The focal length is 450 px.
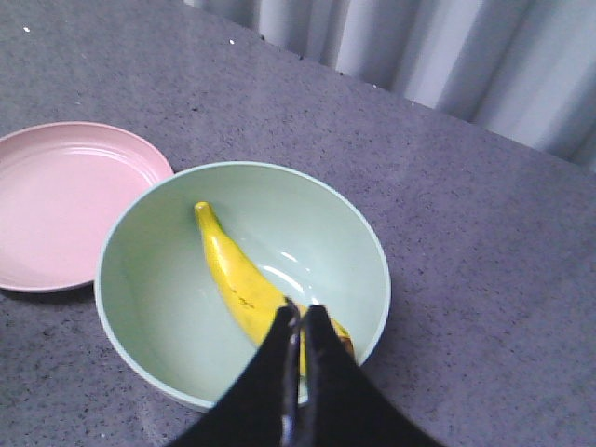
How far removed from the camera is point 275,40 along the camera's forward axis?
664 mm

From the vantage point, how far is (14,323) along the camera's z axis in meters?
0.358

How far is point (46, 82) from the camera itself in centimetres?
55.4

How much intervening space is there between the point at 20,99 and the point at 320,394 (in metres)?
0.580

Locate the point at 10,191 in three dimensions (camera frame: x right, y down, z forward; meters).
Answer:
(-0.275, -0.021, 0.434)

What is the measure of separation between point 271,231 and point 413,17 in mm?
361

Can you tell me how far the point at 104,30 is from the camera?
64.3 cm

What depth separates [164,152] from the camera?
19.86 inches

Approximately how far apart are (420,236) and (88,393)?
1.093 ft

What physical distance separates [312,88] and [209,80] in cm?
13.8

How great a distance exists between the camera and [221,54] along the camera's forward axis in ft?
2.113

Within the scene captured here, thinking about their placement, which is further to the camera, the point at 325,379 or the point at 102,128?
the point at 102,128

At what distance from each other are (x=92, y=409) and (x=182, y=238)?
0.452 feet

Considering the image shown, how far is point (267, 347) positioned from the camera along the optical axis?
3.58 inches

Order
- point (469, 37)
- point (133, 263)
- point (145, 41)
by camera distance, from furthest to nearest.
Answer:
point (145, 41) > point (469, 37) > point (133, 263)

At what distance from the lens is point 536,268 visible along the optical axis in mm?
473

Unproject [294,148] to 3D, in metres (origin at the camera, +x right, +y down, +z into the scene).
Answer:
(-0.008, -0.077, 0.540)

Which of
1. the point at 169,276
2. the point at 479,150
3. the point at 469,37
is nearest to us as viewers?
the point at 169,276

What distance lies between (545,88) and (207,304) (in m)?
0.478

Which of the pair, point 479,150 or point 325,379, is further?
point 479,150

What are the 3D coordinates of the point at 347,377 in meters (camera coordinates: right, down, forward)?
(0.008, 0.029, 0.080)

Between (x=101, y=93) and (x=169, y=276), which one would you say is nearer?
(x=169, y=276)

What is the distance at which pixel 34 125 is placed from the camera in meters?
0.503
